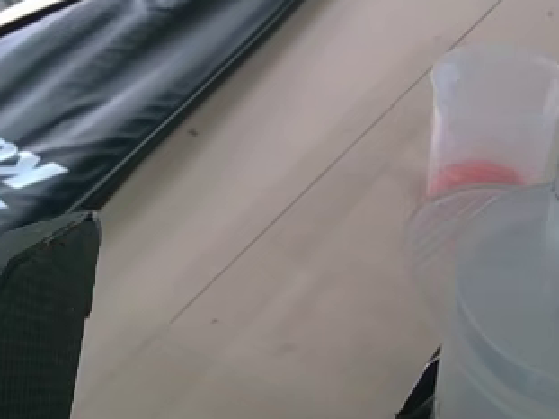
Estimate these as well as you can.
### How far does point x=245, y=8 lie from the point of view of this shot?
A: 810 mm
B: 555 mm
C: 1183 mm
B

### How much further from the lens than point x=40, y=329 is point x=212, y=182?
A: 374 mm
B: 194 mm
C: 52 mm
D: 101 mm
A

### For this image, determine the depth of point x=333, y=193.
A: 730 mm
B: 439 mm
B

